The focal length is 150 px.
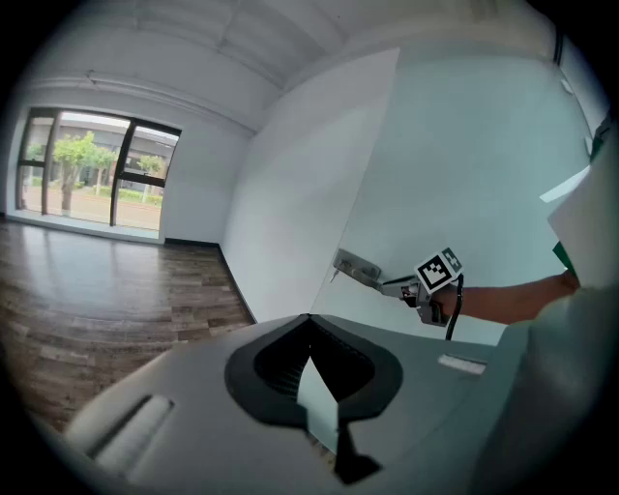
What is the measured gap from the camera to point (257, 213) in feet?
4.31

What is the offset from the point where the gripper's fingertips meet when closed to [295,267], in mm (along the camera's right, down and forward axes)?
(-89, 90, 758)

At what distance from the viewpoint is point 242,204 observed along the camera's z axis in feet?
5.42

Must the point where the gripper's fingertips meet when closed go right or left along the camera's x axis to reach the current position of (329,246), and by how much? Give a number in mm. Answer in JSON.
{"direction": "right", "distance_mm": 92}

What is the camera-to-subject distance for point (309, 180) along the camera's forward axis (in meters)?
0.88

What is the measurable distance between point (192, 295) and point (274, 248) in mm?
1031

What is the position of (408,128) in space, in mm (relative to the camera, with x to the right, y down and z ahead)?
(439, -510, 468)

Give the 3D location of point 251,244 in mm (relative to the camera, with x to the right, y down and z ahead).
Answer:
(-535, 6, 1321)

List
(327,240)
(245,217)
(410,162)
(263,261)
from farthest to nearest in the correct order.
(245,217) > (263,261) > (327,240) > (410,162)

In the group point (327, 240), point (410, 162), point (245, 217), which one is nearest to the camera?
point (410, 162)

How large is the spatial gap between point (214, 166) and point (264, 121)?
98.3cm

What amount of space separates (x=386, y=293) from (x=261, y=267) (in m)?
1.00

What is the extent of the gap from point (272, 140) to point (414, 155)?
144.5 cm

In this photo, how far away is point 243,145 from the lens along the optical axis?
1900mm

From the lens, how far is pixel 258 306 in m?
1.13

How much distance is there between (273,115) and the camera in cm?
152.1

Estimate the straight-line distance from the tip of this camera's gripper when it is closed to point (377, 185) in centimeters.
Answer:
61.3

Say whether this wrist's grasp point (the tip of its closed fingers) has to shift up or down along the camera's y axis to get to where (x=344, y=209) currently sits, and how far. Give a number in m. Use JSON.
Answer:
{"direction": "up", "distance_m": 0.216}

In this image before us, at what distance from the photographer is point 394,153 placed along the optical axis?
1.695 feet

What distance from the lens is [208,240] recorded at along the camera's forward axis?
2.11m

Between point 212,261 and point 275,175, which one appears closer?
point 275,175

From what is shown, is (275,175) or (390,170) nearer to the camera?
(390,170)

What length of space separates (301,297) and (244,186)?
159.4 cm

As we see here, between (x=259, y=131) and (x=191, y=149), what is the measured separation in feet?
3.32

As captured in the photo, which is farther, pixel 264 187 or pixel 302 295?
pixel 264 187

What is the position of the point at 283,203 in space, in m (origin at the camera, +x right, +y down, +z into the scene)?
(-0.183, -0.293, 1.037)

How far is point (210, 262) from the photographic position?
180.7 centimetres
